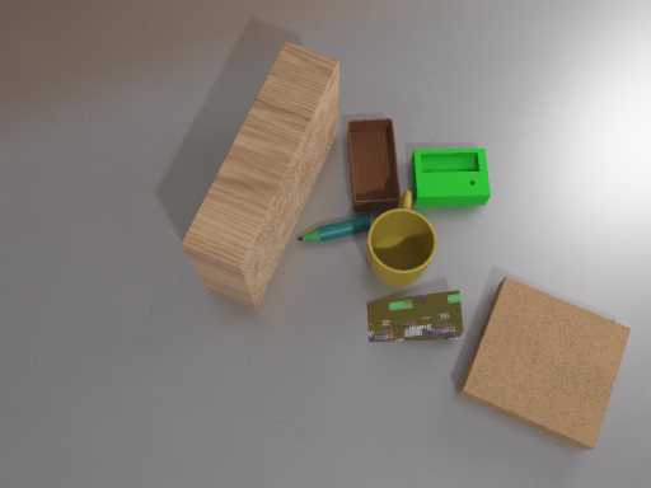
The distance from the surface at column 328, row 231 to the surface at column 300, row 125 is 16.0 centimeters.
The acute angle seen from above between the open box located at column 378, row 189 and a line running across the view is 86°.
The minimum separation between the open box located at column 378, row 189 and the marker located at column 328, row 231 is 1.0 centimeters.
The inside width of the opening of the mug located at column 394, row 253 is 7.0 centimeters.
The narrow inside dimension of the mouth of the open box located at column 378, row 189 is 5.3 centimeters.
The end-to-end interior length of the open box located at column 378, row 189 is 10.8 centimeters.
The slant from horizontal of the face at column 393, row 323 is 21°.
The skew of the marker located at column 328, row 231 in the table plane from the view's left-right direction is 14°.
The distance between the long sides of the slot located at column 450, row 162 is 2.6 centimeters.
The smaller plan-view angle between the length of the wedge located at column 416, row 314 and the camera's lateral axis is 2°.
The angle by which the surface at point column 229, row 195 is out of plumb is 90°.
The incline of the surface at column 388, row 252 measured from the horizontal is 0°.
